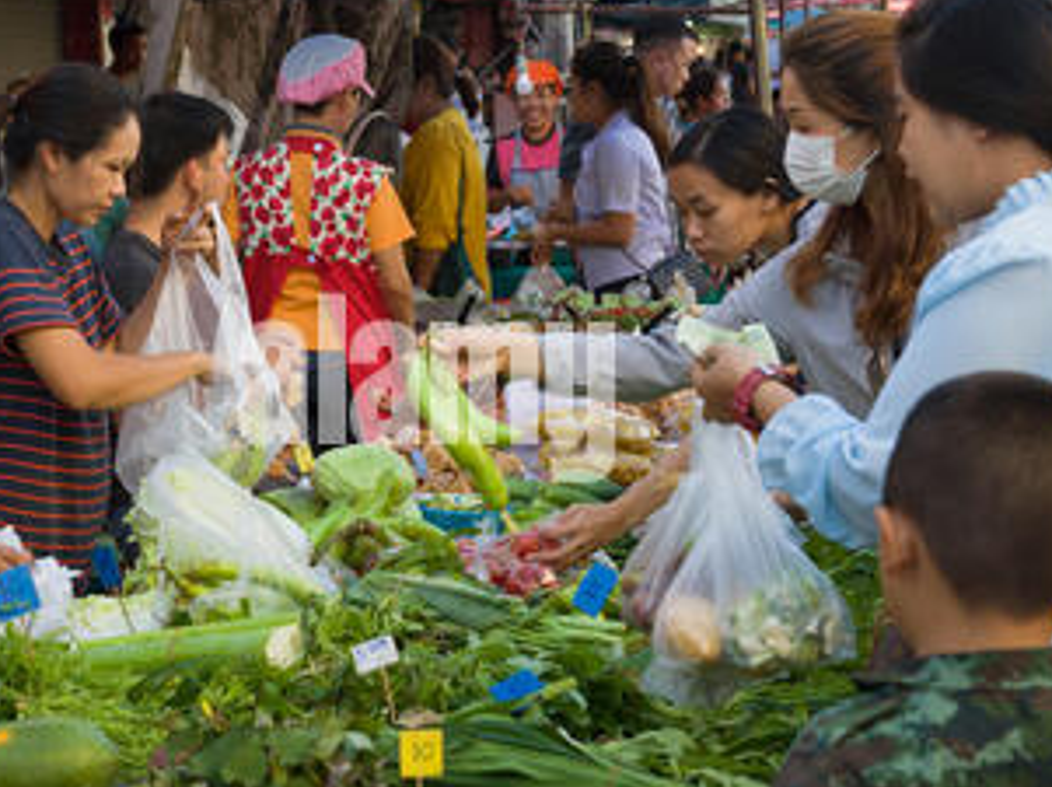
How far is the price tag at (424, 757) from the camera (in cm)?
233.6
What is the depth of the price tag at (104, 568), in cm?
355.5
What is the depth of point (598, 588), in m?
3.127
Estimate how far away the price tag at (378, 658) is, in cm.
269.3
